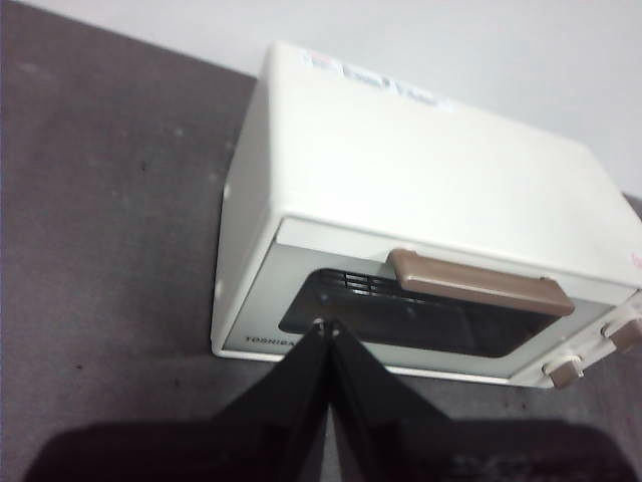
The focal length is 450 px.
What is the Euclidean distance between the spot at (473, 39) and the spot at (566, 372) in millimeters? No need to be exact. Just the number. Answer: 503
From where the camera stands, is the spot at (270, 136) or the spot at (36, 35) closer? Answer: spot at (270, 136)
Order the spot at (576, 171) and the spot at (595, 369) by distance to the camera: which is closest? Answer: spot at (576, 171)
The spot at (473, 39) nearer to the lens than the spot at (566, 372)? Yes or no? Answer: no
